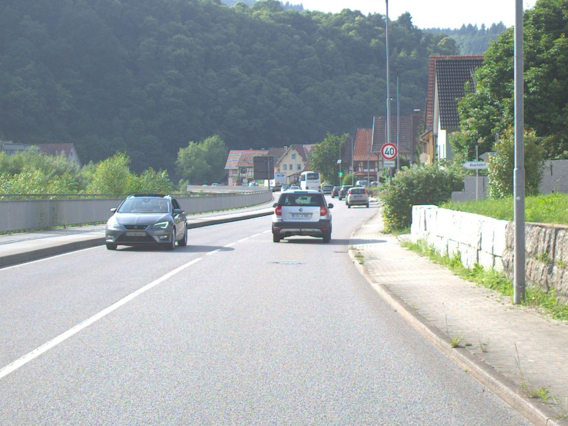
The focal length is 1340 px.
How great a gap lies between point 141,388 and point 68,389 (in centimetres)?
58

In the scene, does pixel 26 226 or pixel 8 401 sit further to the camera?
pixel 26 226

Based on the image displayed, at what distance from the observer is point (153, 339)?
13971mm

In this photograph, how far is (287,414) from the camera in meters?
9.49

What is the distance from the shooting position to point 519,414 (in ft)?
31.3

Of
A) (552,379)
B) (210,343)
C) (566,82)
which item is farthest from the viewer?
(566,82)

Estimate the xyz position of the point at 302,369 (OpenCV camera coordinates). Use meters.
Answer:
(0.16, 1.38, 11.87)

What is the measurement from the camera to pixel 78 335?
14.2 m

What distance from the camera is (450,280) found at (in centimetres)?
2251

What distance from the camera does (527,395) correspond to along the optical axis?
9.76 m

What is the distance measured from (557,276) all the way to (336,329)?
9.73ft

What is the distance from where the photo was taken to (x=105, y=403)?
385 inches

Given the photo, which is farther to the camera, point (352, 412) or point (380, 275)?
point (380, 275)

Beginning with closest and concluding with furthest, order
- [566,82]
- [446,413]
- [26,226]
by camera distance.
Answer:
[446,413], [26,226], [566,82]

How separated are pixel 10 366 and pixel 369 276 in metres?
13.9

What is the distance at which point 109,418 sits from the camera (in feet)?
30.0

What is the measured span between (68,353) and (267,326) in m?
3.31

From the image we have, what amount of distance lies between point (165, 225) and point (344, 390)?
81.7 ft

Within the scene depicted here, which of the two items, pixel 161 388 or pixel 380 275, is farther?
pixel 380 275

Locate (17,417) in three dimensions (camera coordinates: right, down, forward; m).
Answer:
(-1.82, 1.39, 9.12)

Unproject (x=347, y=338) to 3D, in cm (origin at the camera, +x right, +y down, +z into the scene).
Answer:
(68, 134, 1442)

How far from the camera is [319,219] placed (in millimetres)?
40079

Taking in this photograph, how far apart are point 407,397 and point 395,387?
0.52m
